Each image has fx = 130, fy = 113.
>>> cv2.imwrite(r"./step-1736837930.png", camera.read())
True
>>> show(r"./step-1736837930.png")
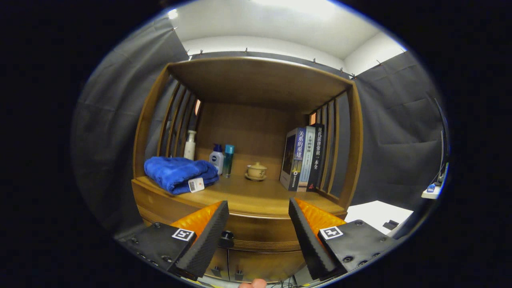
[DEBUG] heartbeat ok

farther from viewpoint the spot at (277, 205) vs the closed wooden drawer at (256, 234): The spot at (277, 205).
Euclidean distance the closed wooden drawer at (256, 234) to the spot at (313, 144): 355 mm.
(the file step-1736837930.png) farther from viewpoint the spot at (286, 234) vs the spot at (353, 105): The spot at (353, 105).
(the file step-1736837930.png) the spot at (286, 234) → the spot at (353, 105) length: 403 mm.
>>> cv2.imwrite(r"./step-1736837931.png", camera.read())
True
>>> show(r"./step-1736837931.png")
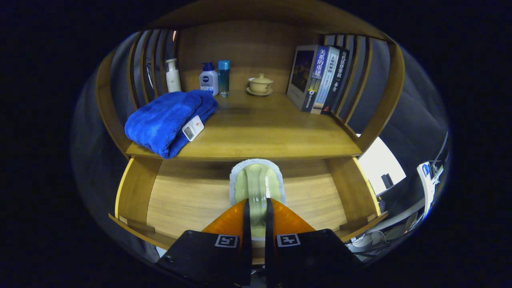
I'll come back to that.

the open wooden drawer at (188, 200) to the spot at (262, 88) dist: 421 mm.
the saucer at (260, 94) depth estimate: 401 mm.
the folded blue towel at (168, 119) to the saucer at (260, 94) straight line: 317 mm.
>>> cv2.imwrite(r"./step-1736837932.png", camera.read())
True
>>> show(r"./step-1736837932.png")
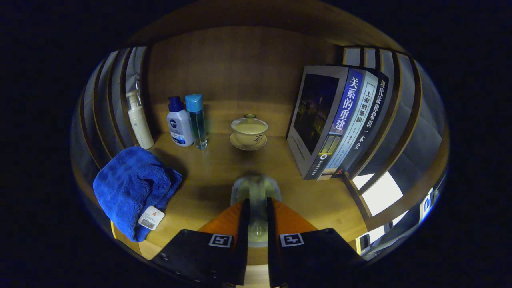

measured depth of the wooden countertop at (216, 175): 240 mm.
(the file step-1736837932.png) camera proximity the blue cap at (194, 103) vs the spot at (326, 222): The spot at (326, 222).
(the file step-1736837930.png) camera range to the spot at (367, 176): 868 mm.
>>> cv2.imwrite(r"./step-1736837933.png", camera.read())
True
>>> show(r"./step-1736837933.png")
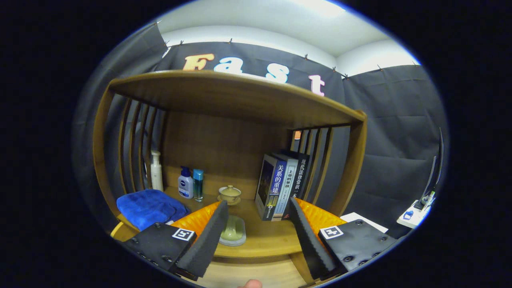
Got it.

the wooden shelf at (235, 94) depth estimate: 222 mm.
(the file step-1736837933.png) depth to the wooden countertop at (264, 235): 296 mm.
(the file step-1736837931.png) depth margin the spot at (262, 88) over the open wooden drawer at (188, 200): 130 mm.
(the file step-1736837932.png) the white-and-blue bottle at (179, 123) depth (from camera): 250 mm.
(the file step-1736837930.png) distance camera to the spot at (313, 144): 420 mm.
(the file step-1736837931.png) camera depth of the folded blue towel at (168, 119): 166 mm.
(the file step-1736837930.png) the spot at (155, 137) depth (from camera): 771 mm.
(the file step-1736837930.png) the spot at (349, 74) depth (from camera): 1092 mm.
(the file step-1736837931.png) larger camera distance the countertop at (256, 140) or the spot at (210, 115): The spot at (210, 115).
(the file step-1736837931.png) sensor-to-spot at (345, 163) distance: 278 mm.
